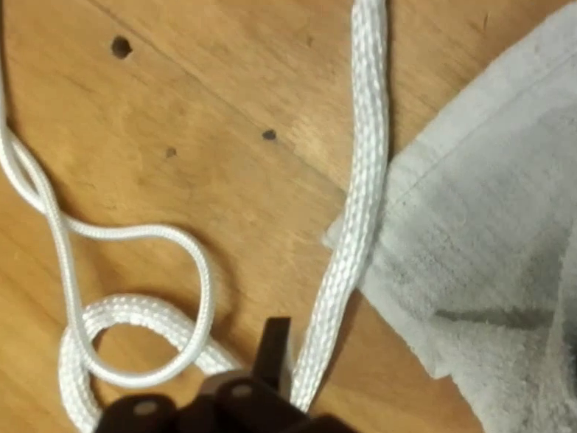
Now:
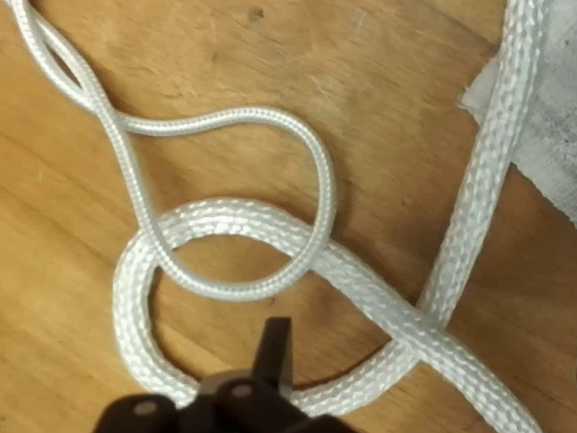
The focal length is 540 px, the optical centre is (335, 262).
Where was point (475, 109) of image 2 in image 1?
[333, 247]
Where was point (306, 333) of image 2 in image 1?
hidden
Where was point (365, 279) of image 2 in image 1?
hidden
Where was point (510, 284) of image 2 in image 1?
[359, 387]
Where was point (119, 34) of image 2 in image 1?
[73, 156]
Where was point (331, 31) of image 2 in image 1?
[226, 173]
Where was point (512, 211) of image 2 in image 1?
[362, 330]
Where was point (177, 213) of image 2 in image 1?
[104, 304]
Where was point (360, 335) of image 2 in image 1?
hidden
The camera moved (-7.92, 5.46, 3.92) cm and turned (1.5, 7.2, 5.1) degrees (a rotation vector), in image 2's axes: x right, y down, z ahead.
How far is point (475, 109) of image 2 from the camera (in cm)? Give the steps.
In image 1: (333, 247)
Lens distortion: small
Without the rotation = (333, 247) rotated by (-1.5, -7.2, -5.1) degrees = (264, 264)
Parallax in x = 264 - 475 = -211 px
Pixels from centre = 264 - 335 = -71 px
Depth = (focal length · move right - pixels from centre · move ahead) / parallax = (540 · (-7.92) - (-71) · 3.92) / (-211) = (-4276.8 - (-278.32)) / (-211) = -3998.48 / (-211) = 19.0 cm
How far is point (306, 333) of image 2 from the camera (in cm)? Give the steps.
In image 1: hidden, so can't triangulate
Depth by eye ≈ 21.4 cm
